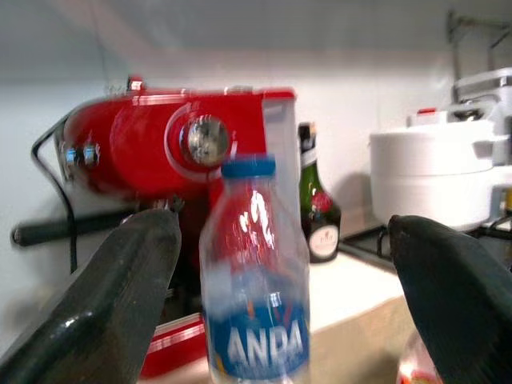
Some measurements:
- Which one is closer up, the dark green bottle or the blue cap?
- The blue cap is nearer the lens.
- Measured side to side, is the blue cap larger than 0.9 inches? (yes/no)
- no
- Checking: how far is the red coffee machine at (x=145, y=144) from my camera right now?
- Close to 12 inches.
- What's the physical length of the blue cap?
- Approximately 1 inch.
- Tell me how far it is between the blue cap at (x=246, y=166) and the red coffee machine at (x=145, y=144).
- I'd say 6 inches.
